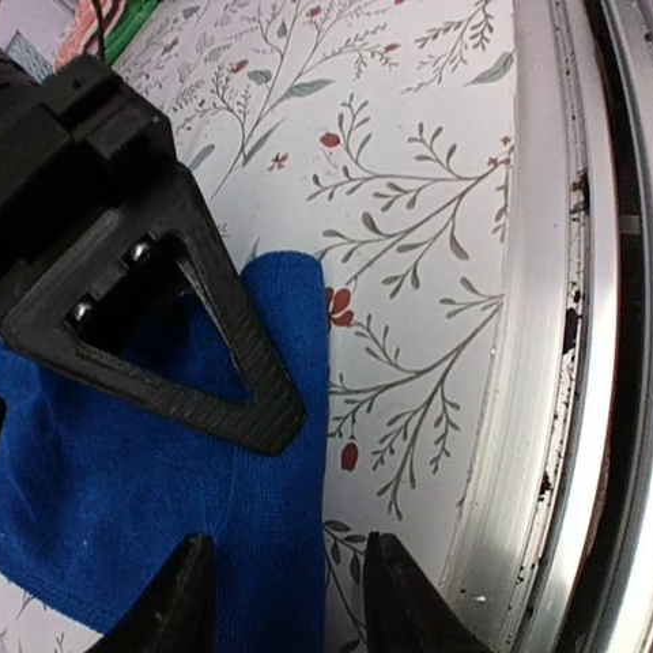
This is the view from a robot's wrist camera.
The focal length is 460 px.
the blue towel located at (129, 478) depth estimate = 7 inches
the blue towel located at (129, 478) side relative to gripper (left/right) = left
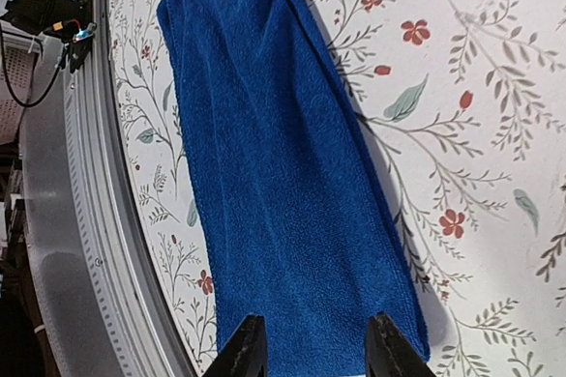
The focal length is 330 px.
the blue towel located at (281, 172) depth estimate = 7 inches
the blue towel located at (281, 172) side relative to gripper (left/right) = left
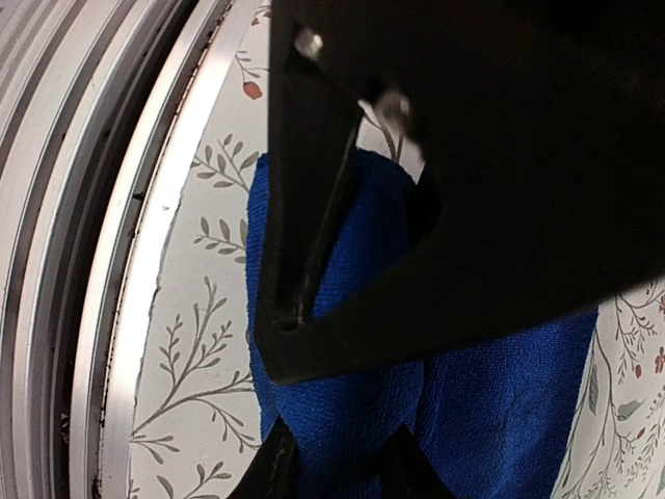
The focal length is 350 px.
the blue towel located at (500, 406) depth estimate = 5 inches
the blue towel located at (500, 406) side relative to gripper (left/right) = right
